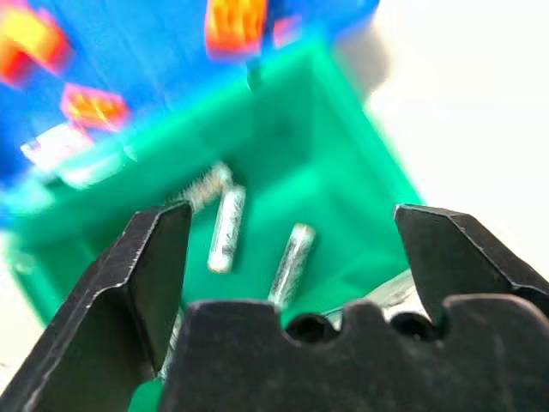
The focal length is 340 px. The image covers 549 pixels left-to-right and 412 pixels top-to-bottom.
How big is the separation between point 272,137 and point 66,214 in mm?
114

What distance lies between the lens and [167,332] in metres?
0.07

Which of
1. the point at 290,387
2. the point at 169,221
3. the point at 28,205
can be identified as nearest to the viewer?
the point at 290,387

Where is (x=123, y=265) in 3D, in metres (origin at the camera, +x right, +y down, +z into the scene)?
(-0.027, 0.011, 0.063)

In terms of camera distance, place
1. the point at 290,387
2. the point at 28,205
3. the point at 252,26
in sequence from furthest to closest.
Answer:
the point at 252,26 > the point at 28,205 > the point at 290,387

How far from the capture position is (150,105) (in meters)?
0.20

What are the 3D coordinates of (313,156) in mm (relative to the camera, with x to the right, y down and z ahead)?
(25, -28, 197)

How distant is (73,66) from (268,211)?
0.475 ft

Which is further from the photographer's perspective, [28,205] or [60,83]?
[60,83]

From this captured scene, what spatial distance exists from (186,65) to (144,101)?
0.03 metres

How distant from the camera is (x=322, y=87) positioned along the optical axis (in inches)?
5.48

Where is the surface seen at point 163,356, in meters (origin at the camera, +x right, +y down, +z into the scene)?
(-0.023, 0.033, 0.072)

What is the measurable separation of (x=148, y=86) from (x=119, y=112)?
23 millimetres

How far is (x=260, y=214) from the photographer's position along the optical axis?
19.9 cm

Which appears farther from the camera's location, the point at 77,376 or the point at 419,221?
the point at 419,221

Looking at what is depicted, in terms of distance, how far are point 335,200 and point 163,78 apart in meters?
0.13

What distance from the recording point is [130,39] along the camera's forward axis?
0.20 metres

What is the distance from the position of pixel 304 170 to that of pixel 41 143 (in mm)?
149

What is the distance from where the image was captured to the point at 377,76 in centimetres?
20.9

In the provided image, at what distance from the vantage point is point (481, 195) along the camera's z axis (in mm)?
209

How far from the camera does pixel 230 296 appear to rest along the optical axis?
196 mm

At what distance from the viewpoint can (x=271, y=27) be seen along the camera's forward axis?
0.653 ft

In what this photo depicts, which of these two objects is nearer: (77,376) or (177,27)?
(77,376)
